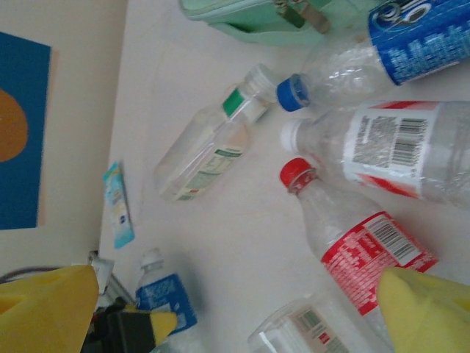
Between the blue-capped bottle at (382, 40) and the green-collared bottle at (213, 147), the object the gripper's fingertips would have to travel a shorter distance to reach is the blue-capped bottle.
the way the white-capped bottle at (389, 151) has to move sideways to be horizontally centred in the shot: left.
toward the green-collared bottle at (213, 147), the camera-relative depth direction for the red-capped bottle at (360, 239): farther
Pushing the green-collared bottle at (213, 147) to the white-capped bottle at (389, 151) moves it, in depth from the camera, closer
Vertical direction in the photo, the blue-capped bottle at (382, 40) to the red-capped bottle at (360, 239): down.
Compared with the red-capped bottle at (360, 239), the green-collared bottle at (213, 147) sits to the left in the photo.
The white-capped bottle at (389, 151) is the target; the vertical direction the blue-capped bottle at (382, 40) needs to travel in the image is down.
